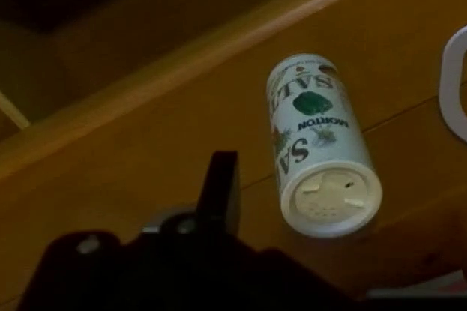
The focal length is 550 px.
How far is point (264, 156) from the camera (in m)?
0.317
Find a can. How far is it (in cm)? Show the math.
Location: (330, 186)
Endpoints: (273, 152), (363, 138)
Apparent size = √((363 − 273)² + (152 − 138)²) = 91 px
Physical size ≈ 3.7 cm
Distance from the camera = focal length × physical size / apparent size = 550 × 3.7 / 91 = 22.4 cm
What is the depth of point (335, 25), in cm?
27.8
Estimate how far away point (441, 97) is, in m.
0.303
